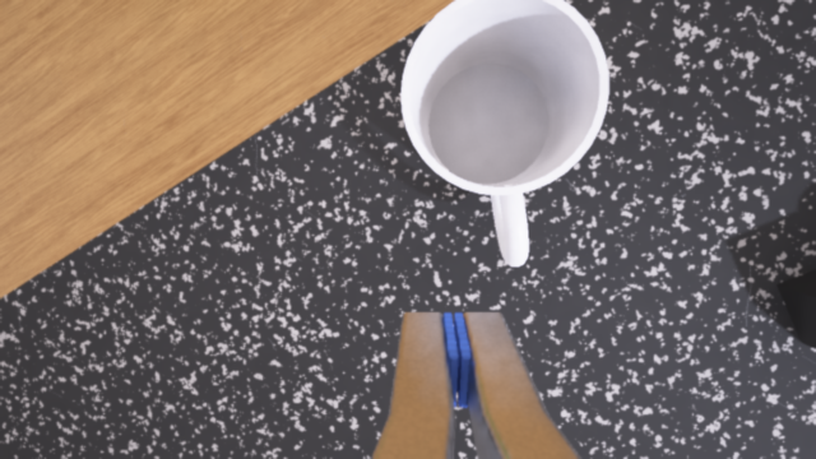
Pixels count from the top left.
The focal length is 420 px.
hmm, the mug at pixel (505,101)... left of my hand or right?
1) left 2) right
2
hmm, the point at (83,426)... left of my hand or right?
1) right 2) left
2
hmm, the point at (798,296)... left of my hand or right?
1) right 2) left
1
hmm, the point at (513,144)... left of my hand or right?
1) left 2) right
2
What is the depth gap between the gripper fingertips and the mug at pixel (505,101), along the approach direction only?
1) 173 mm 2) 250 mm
1
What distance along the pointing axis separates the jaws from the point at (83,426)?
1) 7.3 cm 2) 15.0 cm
2
